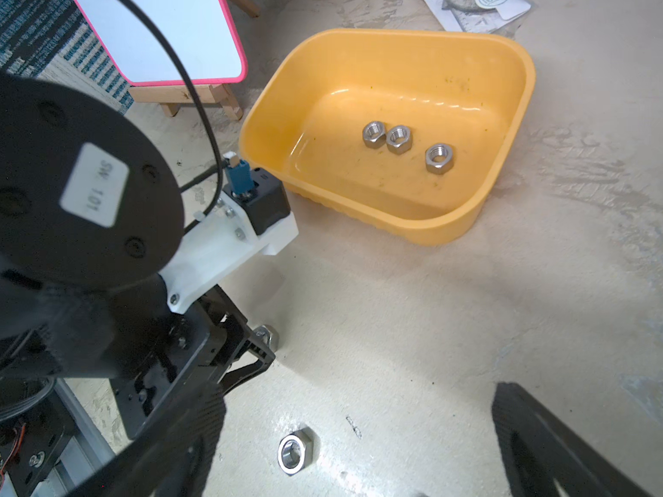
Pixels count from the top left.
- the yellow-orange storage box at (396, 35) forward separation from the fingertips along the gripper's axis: 25.3 cm
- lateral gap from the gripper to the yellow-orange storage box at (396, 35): 3.2 cm right
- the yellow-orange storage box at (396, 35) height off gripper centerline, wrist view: 12.3 cm up
